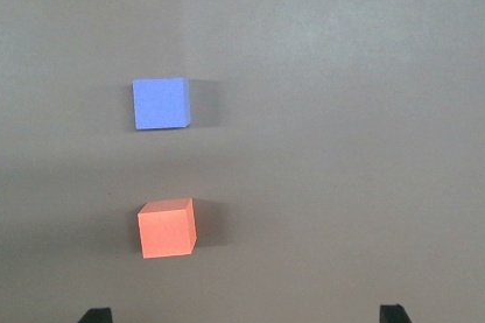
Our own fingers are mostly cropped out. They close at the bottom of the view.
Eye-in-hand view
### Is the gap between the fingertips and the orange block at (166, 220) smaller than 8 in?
Nope

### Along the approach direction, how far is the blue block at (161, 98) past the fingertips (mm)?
402

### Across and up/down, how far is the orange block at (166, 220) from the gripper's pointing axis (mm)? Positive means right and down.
-127, 78

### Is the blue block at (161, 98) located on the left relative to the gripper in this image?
Yep

